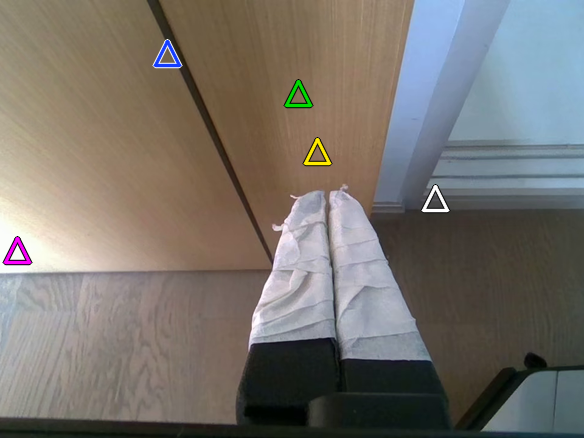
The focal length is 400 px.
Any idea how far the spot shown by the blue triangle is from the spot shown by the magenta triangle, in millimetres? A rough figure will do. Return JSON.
{"result_mm": 565}
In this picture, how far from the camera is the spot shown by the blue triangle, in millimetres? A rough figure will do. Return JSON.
{"result_mm": 272}
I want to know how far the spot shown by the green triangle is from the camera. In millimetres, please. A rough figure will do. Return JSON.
{"result_mm": 311}
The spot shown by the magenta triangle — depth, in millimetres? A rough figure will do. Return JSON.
{"result_mm": 655}
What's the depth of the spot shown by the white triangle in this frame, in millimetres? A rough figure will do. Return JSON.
{"result_mm": 751}
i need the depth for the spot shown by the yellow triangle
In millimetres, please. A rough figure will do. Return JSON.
{"result_mm": 387}
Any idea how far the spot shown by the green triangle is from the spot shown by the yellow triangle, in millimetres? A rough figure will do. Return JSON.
{"result_mm": 85}
